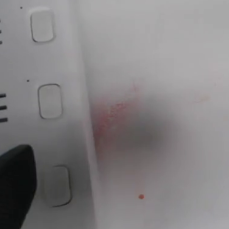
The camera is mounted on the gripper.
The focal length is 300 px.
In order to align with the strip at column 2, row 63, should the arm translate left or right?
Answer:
Left.
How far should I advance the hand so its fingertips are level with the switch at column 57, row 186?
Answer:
2.1 centimetres.
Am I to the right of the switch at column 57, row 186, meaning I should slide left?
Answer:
Yes.
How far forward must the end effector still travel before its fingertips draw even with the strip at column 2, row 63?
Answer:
5.4 centimetres.
